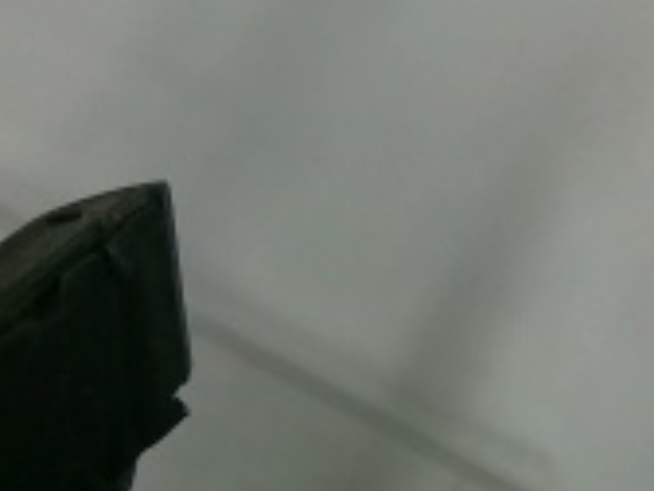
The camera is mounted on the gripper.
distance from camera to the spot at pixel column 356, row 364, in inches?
9.5
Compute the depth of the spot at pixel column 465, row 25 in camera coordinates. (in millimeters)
243
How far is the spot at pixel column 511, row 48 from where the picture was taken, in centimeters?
24.0
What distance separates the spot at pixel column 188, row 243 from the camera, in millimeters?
253
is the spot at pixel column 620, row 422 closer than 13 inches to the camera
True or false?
true
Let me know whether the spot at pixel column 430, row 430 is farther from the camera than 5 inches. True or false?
true
